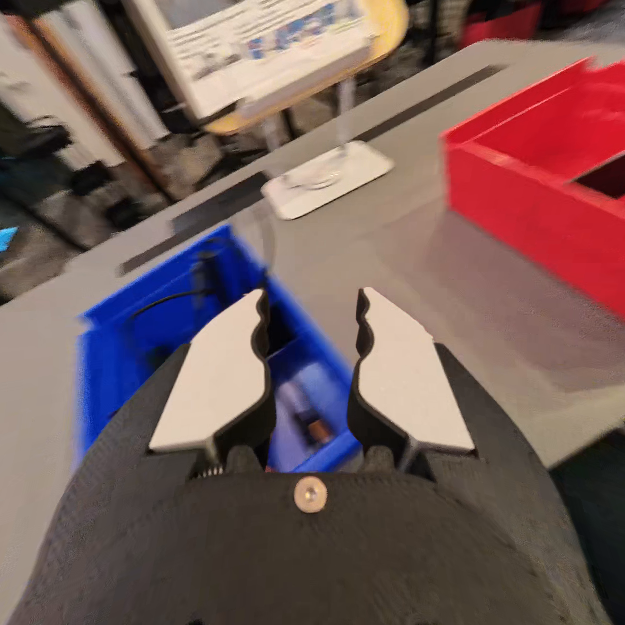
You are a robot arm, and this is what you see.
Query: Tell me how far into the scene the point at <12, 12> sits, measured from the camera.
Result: Looks like 1098 millimetres.
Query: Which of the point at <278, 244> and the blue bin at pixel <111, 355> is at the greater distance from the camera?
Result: I'd go with the point at <278, 244>.
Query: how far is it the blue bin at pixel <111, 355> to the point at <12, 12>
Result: Approximately 1832 millimetres.
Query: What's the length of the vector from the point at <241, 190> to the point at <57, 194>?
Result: About 4185 millimetres, straight-line.
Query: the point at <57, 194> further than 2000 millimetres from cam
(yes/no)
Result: yes
